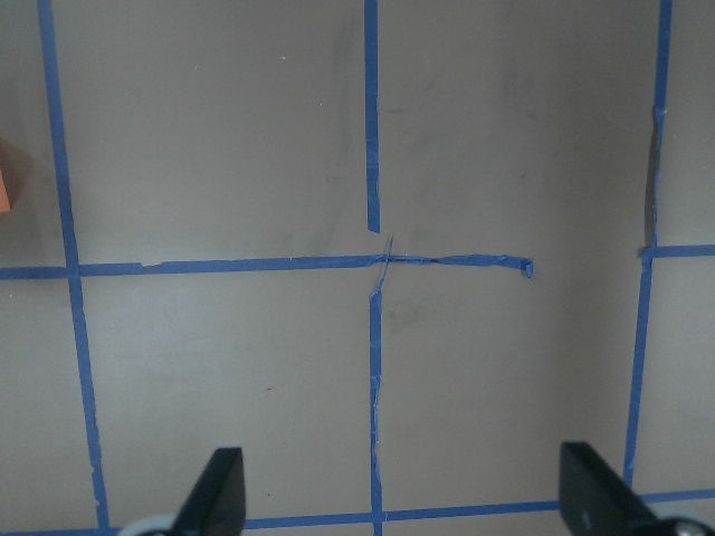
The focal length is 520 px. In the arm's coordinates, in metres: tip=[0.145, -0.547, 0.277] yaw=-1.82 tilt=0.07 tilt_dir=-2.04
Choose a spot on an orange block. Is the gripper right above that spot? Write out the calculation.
Orange block: at (3, 192)
Spot straight below the gripper: (352, 299)
Gap right in the picture ≈ -0.269 m
Gap up in the picture ≈ 0.095 m
Picture right, in the arm's axes = (cos(yaw), sin(yaw)) = (cos(-1.82), sin(-1.82)) = (-0.247, -0.969)
Picture up, in the arm's axes = (-sin(yaw), cos(yaw)) = (0.969, -0.247)
Move = gap right × picture right + gap up × picture up = -0.269 × (-0.247, -0.969) + 0.095 × (0.969, -0.247) = (0.158, 0.237) m
New position = tip + move = (0.145, -0.547) + (0.158, 0.237) = (0.303, -0.310) m
Length of the move = √(0.158² + 0.237²) = 0.285 m
Lined up (within 0.02 m)? 0.285 ≥ 0.02, so no
